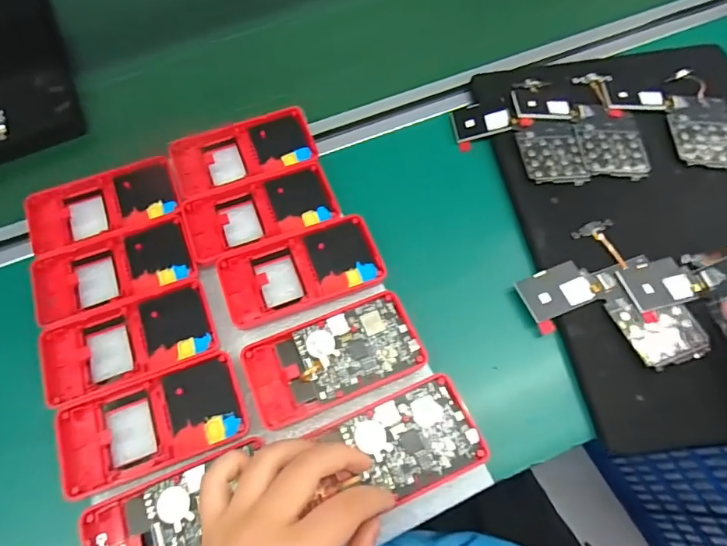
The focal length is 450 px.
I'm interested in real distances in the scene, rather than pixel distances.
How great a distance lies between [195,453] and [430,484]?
6.04 inches

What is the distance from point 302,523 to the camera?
227mm

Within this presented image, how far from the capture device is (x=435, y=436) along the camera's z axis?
11.81 inches

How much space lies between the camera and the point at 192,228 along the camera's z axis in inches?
14.05

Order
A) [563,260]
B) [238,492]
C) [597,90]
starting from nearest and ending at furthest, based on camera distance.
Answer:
[238,492], [563,260], [597,90]

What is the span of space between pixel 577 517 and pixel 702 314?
0.845 m

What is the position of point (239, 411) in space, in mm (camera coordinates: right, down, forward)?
(-86, 95, 301)

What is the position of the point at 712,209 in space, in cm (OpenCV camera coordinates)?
(28.0, -5.1, 39.3)

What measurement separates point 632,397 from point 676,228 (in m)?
0.147

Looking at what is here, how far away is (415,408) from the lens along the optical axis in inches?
12.07

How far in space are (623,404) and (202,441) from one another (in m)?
0.288

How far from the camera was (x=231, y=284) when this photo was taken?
33.7 centimetres

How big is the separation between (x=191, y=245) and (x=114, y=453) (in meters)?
0.159

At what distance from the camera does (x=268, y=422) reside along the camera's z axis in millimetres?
295

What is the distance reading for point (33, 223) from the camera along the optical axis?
34.7 centimetres

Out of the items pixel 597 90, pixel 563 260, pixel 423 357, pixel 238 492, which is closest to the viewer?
pixel 238 492

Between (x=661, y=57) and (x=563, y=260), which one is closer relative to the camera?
(x=563, y=260)

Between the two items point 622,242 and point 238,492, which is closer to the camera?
point 238,492

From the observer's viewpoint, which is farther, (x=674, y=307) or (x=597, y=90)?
(x=597, y=90)

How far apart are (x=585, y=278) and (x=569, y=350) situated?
0.184 feet

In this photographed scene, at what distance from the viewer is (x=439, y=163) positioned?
0.424 m

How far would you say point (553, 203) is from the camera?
39.1 cm

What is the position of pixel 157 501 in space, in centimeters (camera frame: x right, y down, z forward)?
(-13.0, 14.4, 27.2)
